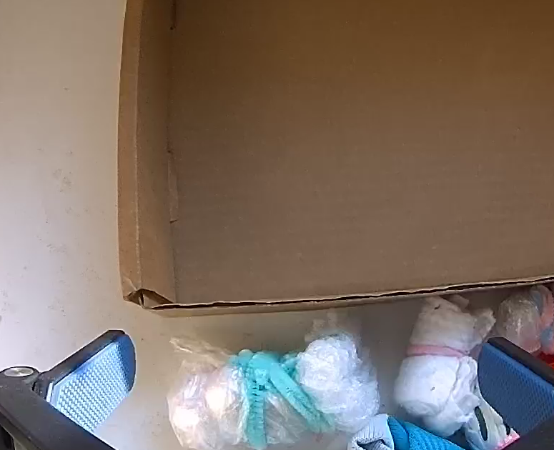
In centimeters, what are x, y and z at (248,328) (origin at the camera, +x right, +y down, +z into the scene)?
(-1.3, 4.7, 23.9)

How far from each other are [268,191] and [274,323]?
63 mm

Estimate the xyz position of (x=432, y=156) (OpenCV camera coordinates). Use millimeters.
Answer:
(78, -35, 259)

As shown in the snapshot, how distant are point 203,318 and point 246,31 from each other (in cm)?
15.0

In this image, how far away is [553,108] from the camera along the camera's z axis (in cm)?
26.9

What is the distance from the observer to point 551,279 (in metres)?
0.211

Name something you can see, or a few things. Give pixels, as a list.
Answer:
- pink band (437, 356)
- shallow cardboard box (146, 91)
- teal tie (272, 394)

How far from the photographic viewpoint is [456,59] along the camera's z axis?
272 millimetres

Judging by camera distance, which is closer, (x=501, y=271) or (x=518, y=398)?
(x=518, y=398)

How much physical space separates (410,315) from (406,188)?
2.45 inches

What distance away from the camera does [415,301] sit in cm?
24.2

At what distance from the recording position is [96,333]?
0.762 feet

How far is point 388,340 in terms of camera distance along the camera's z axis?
0.238 m

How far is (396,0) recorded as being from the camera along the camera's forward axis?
278 millimetres

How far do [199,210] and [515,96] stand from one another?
18.2 cm

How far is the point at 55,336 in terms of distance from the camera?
0.758ft

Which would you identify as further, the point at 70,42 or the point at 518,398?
the point at 70,42

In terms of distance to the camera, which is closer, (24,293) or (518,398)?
(518,398)
